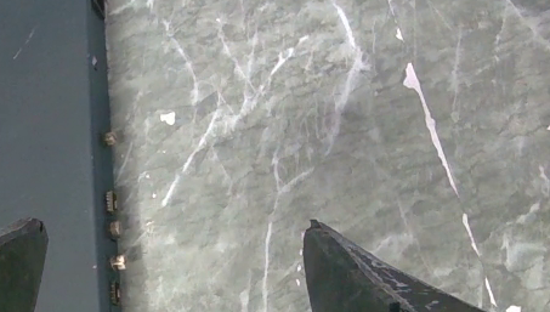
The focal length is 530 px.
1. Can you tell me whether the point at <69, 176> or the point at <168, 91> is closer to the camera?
the point at <69, 176>
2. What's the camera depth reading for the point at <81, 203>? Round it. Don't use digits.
thirty-three centimetres
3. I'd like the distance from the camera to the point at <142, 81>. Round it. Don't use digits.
forty-one centimetres
